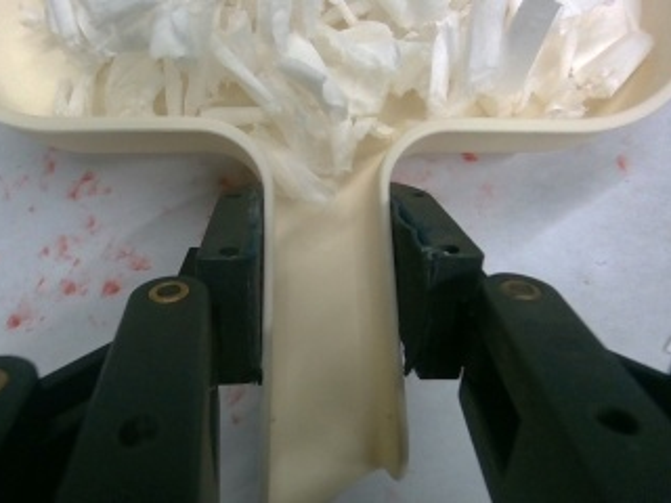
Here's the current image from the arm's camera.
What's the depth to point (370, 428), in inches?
The depth is 3.7 inches.
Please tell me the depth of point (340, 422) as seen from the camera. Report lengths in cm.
The camera is 9.3 centimetres from point (340, 422).
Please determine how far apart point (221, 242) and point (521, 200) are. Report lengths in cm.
It's about 9.2 centimetres.
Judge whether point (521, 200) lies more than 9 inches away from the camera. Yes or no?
No
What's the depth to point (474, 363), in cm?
It's 7.2 centimetres away.
